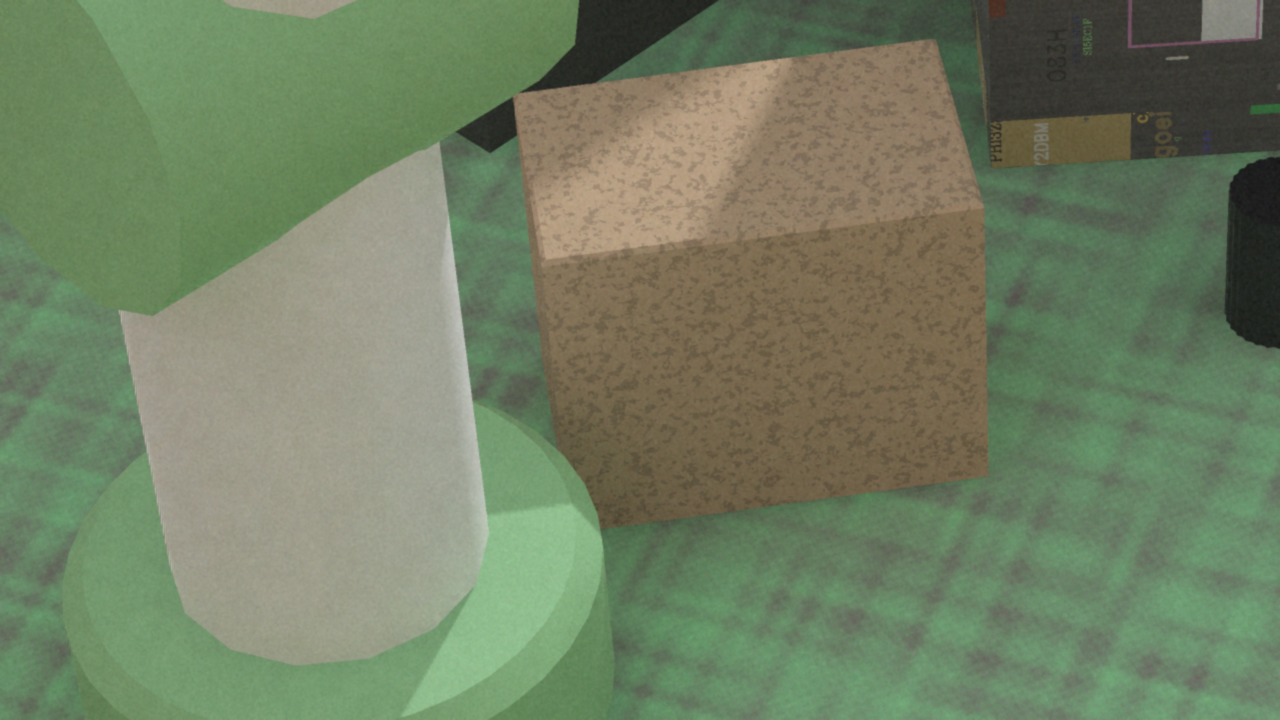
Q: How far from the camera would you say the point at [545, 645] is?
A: approx. 67.0 centimetres
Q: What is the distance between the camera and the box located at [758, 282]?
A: approx. 70.1 centimetres
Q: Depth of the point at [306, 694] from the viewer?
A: approx. 66.3 centimetres
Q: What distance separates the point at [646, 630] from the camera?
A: approx. 71.7 centimetres
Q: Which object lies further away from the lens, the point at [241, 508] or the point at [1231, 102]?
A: the point at [1231, 102]
